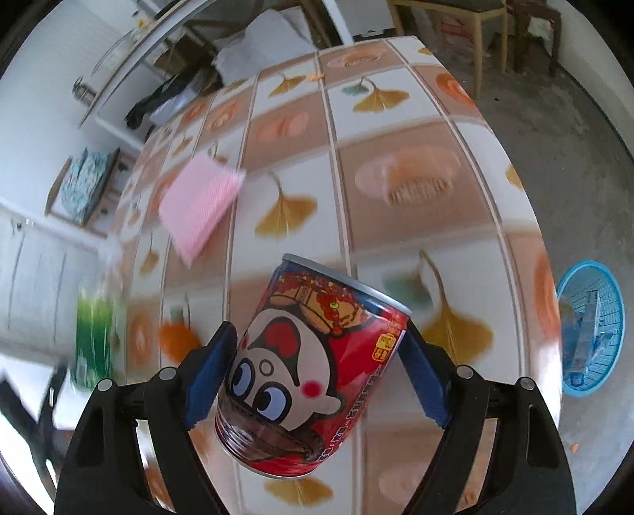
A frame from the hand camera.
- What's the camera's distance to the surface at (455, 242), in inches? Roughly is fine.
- 5 inches
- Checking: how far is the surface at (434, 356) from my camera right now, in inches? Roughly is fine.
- 3 inches
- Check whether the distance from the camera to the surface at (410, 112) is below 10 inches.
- yes
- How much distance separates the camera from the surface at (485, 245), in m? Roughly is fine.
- 0.11 metres
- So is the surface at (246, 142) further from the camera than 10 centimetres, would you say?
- yes
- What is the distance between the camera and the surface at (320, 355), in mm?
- 73 millimetres
